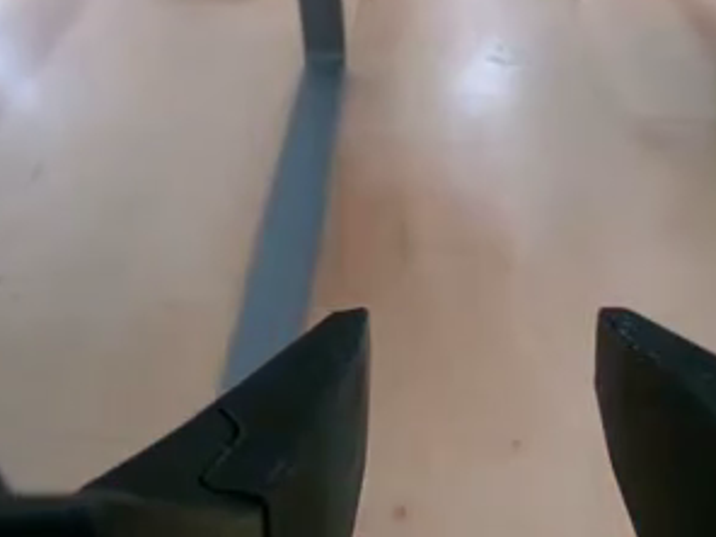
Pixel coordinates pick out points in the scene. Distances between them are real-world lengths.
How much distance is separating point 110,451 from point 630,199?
151mm

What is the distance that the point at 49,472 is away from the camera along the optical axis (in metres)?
0.159

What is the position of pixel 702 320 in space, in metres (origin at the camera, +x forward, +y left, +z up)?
(0.184, -0.083, -0.013)

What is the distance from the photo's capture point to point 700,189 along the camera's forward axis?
0.733 feet

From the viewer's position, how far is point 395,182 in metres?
0.228

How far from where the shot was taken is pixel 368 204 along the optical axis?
221 mm

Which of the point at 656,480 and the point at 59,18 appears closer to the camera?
the point at 656,480

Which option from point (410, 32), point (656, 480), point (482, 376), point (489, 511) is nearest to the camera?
point (656, 480)

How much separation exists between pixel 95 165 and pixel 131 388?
0.089m

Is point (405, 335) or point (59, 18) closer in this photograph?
point (405, 335)

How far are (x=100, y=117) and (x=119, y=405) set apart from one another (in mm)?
122

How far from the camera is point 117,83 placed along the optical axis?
0.275 metres

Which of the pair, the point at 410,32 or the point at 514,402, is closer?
the point at 514,402

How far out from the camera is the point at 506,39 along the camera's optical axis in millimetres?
298

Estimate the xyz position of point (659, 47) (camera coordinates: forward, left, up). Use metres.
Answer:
(0.293, -0.118, 0.087)

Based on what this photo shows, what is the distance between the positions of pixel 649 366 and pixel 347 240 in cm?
13.1

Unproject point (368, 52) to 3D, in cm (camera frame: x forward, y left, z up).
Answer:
(29.1, -0.4, 8.2)

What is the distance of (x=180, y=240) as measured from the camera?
211 millimetres

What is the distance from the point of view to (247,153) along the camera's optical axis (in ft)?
0.791

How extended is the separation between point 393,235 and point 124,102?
0.371 ft

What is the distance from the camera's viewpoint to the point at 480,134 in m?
0.246

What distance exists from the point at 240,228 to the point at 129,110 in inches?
3.00

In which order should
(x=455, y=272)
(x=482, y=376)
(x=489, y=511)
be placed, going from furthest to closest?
(x=455, y=272) > (x=482, y=376) > (x=489, y=511)
